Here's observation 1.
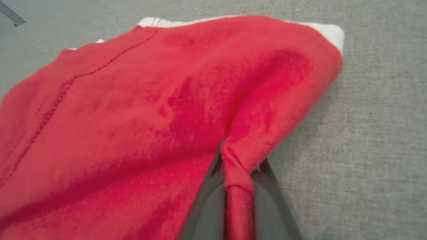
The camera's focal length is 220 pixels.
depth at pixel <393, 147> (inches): 3
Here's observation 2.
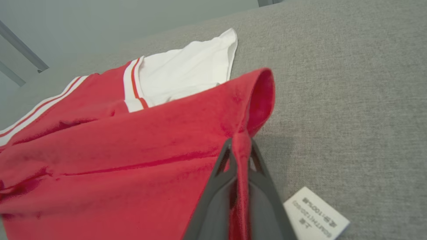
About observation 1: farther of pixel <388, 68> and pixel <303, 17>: pixel <303, 17>
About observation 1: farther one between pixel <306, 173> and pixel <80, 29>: pixel <80, 29>
